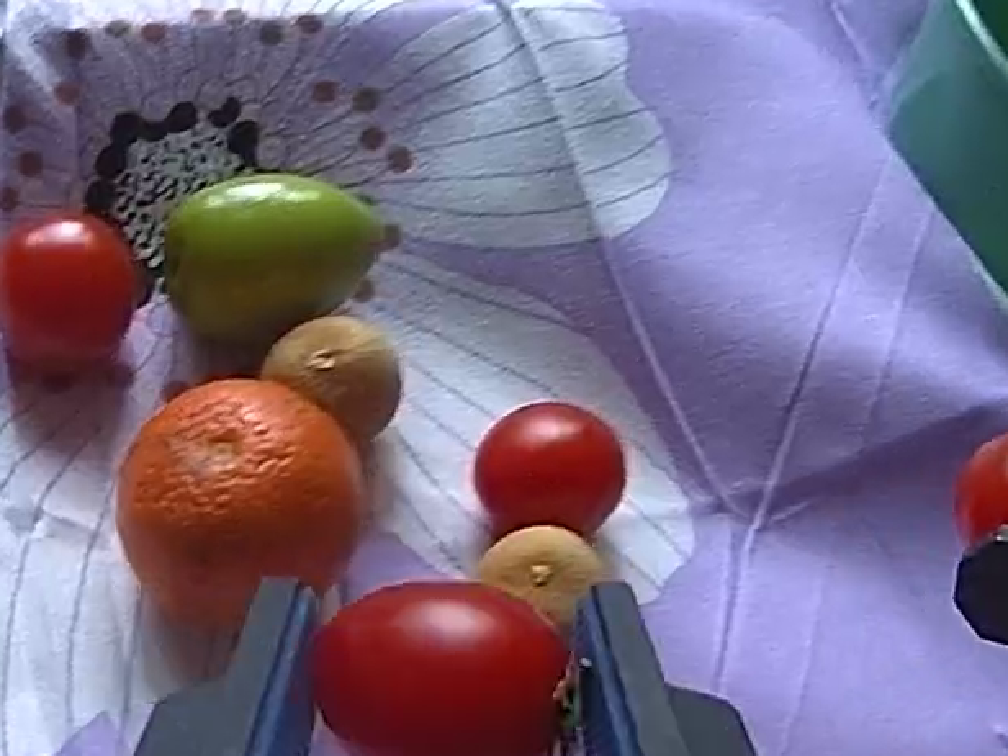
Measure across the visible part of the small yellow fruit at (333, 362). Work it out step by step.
Actual size ~ 2.5 cm
Edge pixels: (288, 332), (397, 404)
Apparent size = sqrt((397 - 288)**2 + (404 - 332)**2) = 131 px
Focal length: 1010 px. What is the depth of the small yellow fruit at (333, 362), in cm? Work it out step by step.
Distance = focal length * actual size / apparent size = 1010 * 2.5 / 131 = 19.3 cm
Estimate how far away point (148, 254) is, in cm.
21.2
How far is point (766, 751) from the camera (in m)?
0.17
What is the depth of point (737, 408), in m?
0.21
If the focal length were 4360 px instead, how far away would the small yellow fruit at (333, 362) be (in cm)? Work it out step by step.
Distance = focal length * actual size / apparent size = 4360 * 2.5 / 131 = 83.2 cm
